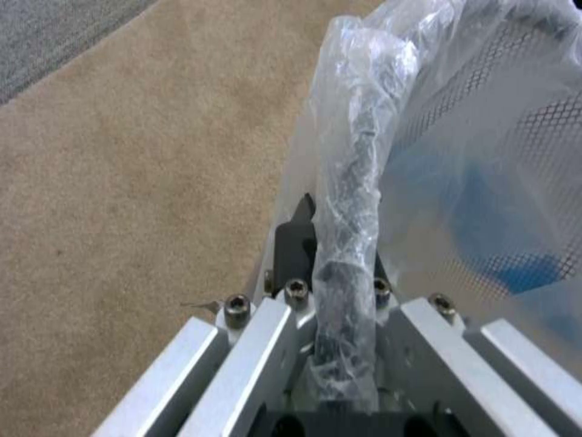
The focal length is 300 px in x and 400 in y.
- The spot at pixel x=430, y=113: more than 30 centimetres from the lens or not? (Y/N)
- N.
- How far from the camera would you say the spot at pixel x=325, y=345 is?
- 9.7 centimetres.
- How far from the camera would you say the spot at pixel x=48, y=199 is?
- 39.9 centimetres.
- Say which is more distant from the camera: the spot at pixel x=246, y=226 or the spot at pixel x=438, y=396.
- The spot at pixel x=246, y=226.
- does the spot at pixel x=159, y=237 exceed 23 centimetres in distance from the camera
(Y/N)
- Y.
- From where this photo was taken, how far away is the spot at pixel x=53, y=248?
- 37.9 centimetres.
